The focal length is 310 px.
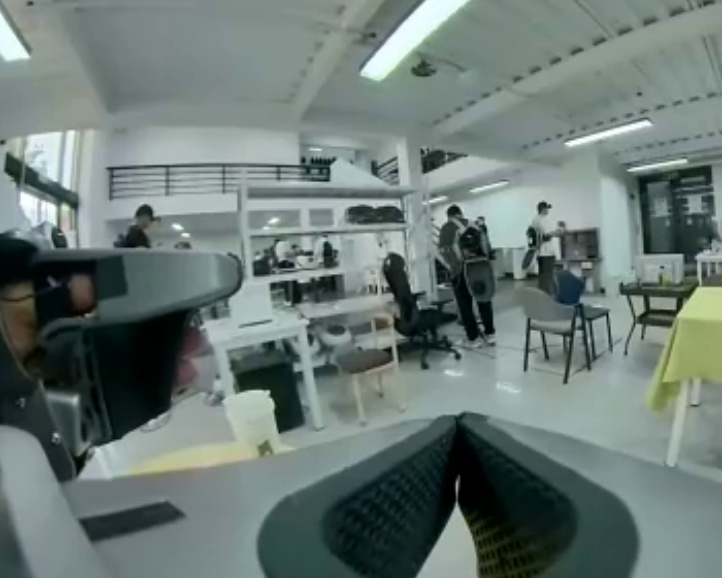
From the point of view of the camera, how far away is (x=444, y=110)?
3414mm

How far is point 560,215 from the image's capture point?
13.017ft

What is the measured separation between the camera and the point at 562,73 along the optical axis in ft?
6.90

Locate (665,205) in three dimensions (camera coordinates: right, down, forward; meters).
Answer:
(4.718, -1.293, 3.258)

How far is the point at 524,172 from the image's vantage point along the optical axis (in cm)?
433.7

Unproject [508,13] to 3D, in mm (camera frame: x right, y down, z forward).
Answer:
(938, -2044, 1602)

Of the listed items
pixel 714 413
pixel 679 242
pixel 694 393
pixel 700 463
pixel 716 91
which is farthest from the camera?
pixel 679 242

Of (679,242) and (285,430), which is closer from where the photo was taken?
(285,430)

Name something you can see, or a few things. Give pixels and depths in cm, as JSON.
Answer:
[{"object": "cup", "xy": [250, 418], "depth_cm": 57.2}]

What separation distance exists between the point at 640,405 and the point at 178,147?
8.90 metres

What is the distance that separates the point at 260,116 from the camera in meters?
3.16

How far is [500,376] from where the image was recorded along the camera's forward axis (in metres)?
2.39

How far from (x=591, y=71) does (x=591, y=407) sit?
291.3cm

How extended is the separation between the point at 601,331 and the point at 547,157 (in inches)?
113.85

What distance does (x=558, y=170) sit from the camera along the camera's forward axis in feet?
12.81

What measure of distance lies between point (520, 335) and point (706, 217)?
374.5cm

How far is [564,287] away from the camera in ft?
8.29

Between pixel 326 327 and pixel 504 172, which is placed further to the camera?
pixel 504 172
